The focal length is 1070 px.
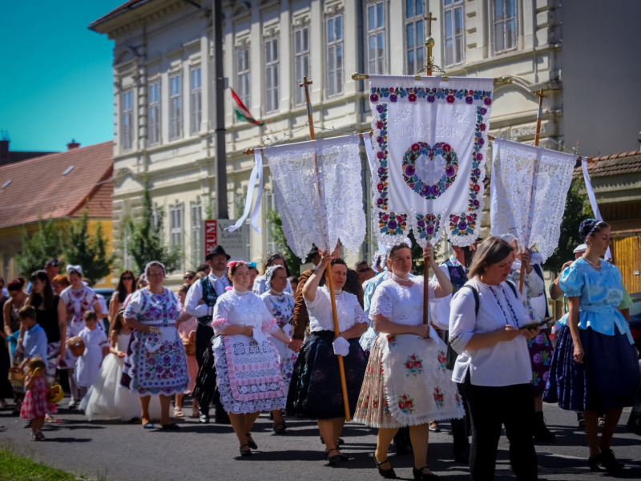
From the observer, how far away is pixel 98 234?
36906 mm

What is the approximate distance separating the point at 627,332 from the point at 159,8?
90.5 ft

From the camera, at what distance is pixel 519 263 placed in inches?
417

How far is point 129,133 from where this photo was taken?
36719mm

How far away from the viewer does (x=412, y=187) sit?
29.5 ft

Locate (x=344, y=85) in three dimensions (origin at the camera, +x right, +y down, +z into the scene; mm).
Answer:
(614, -3897, 26797)

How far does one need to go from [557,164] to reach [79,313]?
8.54 metres

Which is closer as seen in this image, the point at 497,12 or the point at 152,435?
the point at 152,435

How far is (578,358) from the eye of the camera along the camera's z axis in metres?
8.48

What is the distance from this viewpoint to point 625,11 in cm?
2314

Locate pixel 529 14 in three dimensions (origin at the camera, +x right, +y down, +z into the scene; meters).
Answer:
(4.25, -4.60, 21.69)

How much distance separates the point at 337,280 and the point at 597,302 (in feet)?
7.72

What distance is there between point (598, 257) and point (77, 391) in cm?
931

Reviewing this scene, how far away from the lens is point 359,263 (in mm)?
14484

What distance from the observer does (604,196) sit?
19.9 meters

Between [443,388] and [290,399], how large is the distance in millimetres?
1729

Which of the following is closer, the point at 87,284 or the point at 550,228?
the point at 550,228

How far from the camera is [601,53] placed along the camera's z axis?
22.4 meters

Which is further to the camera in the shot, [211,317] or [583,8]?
[583,8]

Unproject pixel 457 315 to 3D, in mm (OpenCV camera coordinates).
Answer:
(870, 477, 6789)

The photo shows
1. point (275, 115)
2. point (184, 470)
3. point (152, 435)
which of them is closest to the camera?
point (184, 470)

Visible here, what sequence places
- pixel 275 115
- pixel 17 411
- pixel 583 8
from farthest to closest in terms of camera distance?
pixel 275 115
pixel 583 8
pixel 17 411

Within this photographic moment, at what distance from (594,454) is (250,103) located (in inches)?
921
